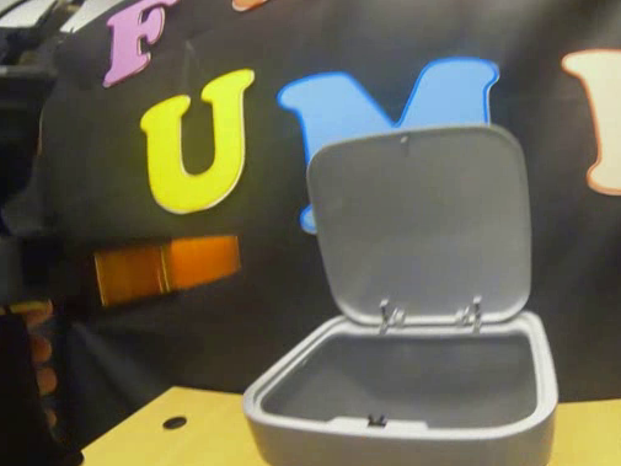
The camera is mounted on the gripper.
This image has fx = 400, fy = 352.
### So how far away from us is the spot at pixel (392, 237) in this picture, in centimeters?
35.0 cm

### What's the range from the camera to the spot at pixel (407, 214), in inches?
13.3 in

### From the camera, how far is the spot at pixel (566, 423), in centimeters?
44.4 cm

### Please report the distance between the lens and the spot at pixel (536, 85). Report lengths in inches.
19.7 in

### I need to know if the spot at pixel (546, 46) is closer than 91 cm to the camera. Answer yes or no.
yes

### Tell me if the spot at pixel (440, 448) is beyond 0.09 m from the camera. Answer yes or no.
yes

